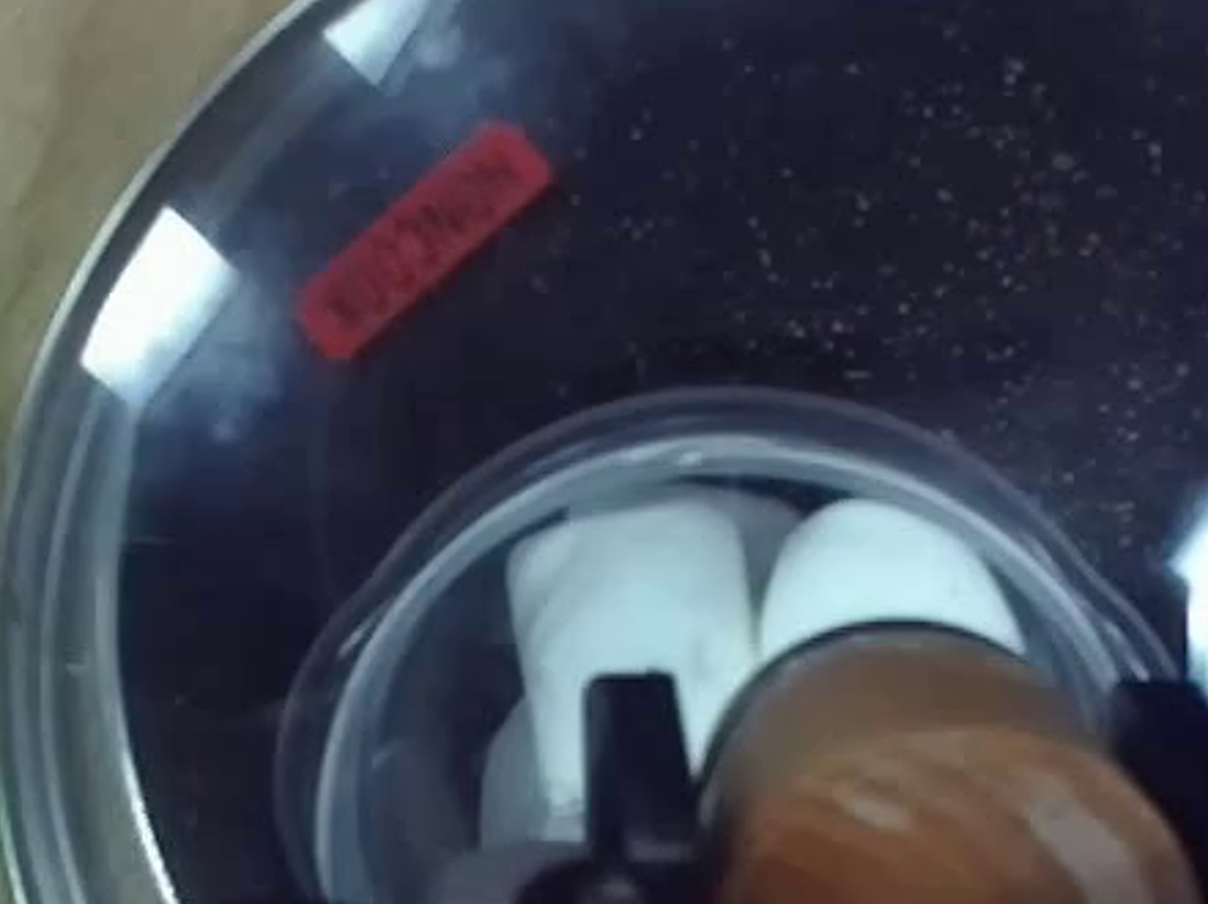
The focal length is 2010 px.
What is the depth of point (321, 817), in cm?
20.5
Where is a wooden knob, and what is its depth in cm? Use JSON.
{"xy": [954, 888], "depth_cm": 13.2}
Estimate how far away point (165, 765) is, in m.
0.201
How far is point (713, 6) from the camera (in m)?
0.177
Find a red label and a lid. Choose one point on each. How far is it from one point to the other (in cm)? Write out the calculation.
Red label: at (494, 176), depth ≈ 18.5 cm
Lid: at (968, 108), depth ≈ 17.8 cm
Gap in the image plane ≈ 4.2 cm
Depth gap = 18.5 − 17.8 = 0.7 cm
Total distance = √(gap in the image plane² + depth gap²) = √(4.2² + 0.7²) = 4.3 cm
